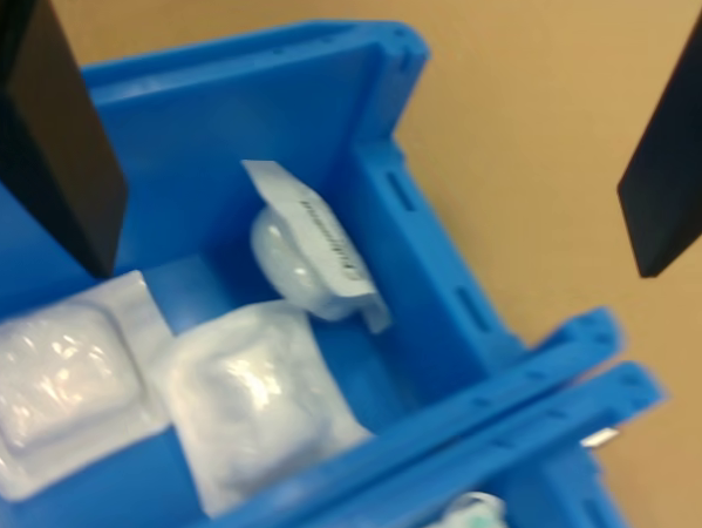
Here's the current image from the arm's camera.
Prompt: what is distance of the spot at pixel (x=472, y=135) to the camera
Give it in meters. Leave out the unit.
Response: 0.386

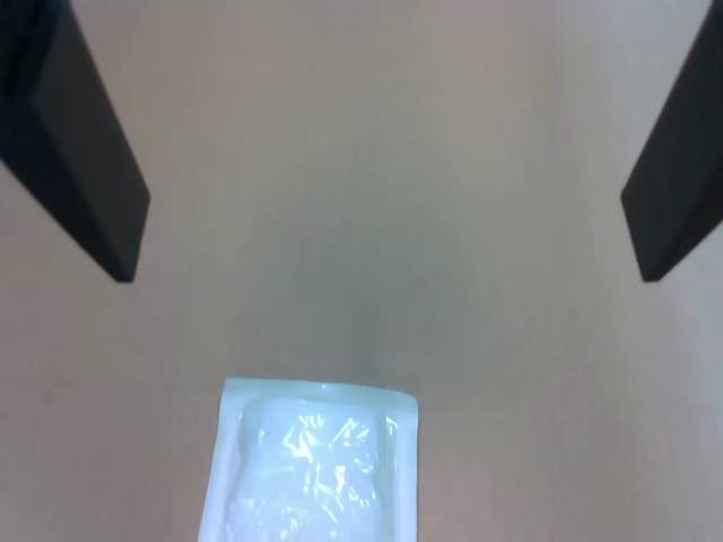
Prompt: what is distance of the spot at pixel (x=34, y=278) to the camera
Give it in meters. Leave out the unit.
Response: 0.273

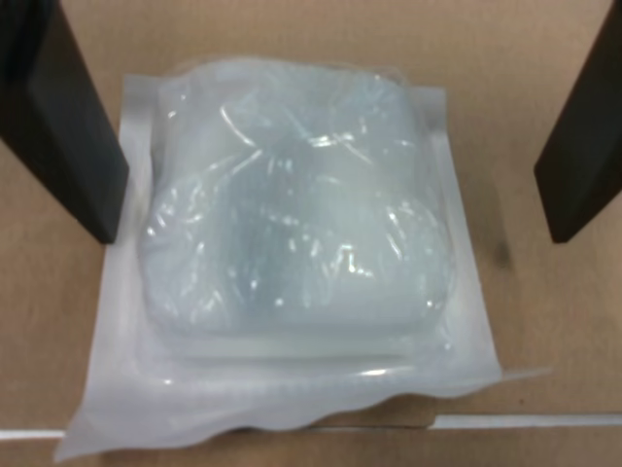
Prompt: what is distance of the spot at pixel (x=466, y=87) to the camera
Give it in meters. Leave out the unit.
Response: 0.151

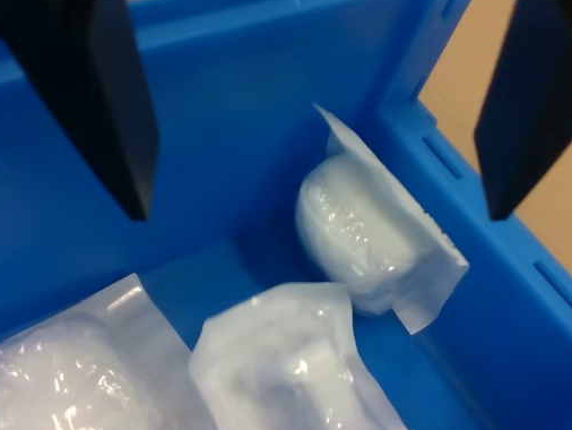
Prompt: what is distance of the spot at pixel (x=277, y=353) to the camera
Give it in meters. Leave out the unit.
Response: 0.227

